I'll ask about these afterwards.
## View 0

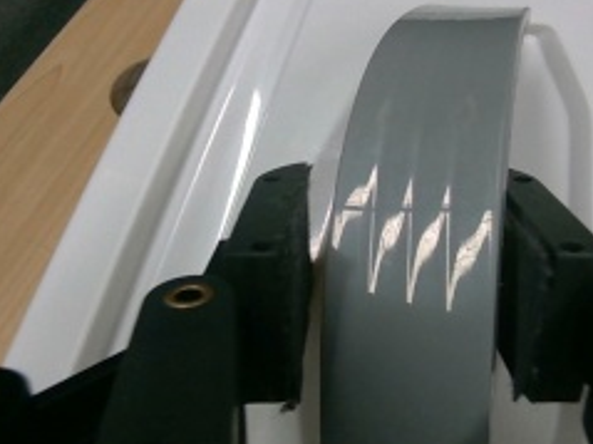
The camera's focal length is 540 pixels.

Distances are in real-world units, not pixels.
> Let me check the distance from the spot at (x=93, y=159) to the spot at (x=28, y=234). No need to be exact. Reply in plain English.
roughly 2 inches
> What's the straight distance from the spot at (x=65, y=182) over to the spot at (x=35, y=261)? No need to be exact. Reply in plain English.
They're about 2 inches apart.
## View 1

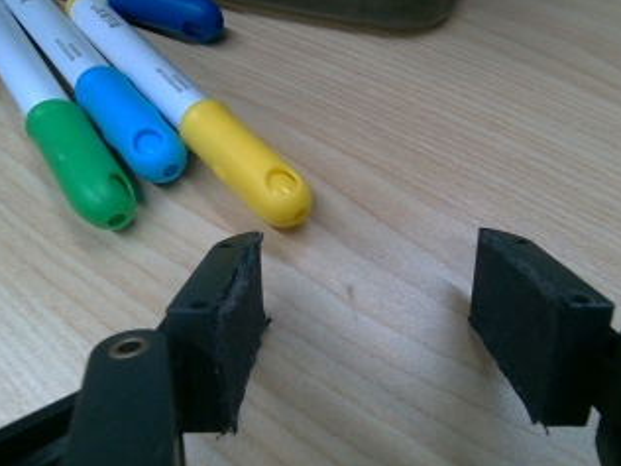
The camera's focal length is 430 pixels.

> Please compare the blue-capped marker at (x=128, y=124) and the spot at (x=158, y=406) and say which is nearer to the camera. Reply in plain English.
I'd say the spot at (x=158, y=406).
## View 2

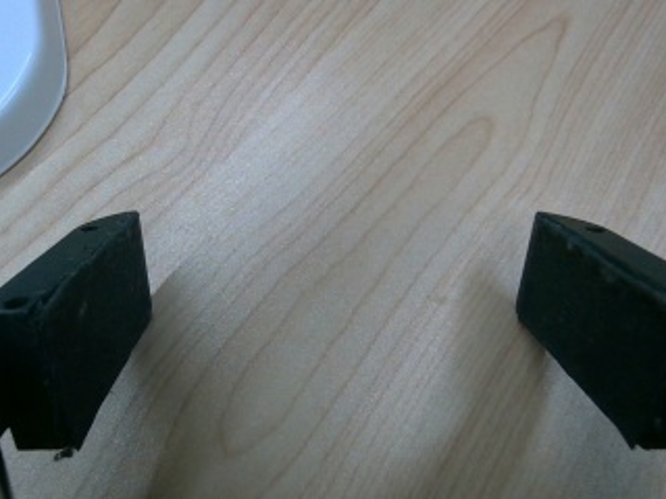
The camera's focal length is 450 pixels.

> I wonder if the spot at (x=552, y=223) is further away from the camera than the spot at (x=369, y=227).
no
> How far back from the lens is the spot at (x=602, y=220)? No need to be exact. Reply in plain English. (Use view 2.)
It's roughly 4 inches from the lens.
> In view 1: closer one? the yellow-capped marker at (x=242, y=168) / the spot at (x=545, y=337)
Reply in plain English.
Pretty sure it's the spot at (x=545, y=337).
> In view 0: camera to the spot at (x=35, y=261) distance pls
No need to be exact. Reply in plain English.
Approximately 11 inches.
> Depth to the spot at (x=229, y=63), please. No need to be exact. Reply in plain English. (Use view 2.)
5 inches.
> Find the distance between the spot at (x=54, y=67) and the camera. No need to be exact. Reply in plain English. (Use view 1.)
I'd say 6 inches.
